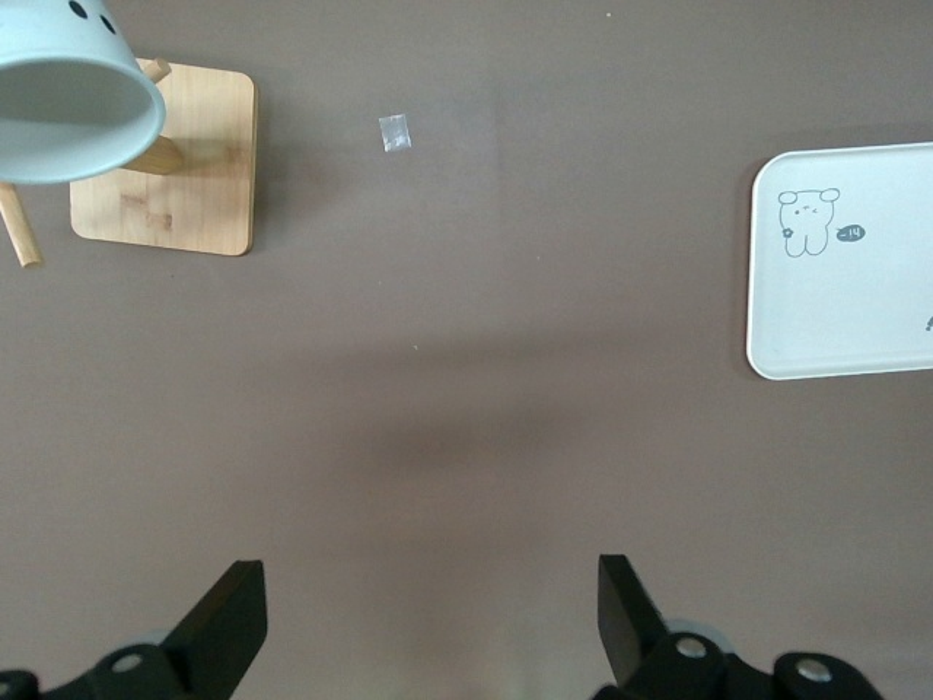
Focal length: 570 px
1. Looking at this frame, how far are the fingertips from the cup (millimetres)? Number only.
313
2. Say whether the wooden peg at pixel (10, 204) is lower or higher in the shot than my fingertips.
higher
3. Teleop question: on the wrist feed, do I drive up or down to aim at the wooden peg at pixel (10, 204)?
up
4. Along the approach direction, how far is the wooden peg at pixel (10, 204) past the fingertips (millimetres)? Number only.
139
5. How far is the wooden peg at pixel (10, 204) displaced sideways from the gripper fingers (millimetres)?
230 to the left
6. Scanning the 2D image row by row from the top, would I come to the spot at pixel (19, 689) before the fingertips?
no
